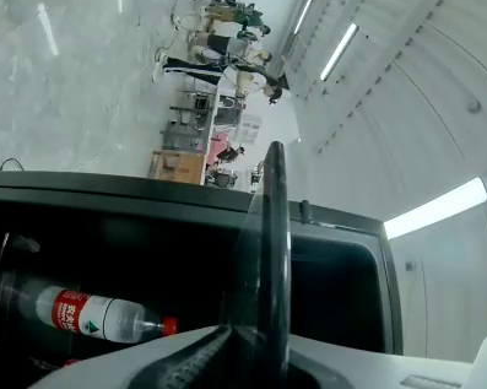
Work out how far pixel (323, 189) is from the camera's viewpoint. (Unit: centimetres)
344
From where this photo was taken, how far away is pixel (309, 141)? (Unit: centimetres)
398
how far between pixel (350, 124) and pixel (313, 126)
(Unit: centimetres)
126
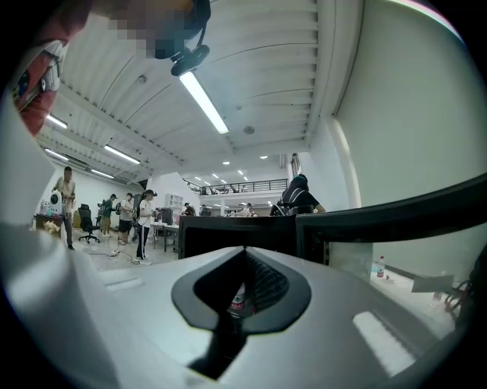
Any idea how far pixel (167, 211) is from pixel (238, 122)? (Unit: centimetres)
399
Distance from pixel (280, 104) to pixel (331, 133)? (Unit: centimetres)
99
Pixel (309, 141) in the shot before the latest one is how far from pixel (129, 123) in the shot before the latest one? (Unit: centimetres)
344
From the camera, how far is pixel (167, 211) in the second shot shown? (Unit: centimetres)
384
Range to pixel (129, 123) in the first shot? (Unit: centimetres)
169
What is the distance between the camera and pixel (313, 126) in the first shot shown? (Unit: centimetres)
416
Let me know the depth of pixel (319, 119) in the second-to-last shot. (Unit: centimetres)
394
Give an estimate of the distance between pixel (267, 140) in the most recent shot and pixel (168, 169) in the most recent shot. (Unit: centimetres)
369
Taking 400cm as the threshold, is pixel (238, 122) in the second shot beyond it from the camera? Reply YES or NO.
NO.
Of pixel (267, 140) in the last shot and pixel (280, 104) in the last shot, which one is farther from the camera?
pixel (267, 140) in the last shot
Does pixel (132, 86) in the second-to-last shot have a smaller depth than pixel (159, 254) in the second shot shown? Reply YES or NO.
YES.
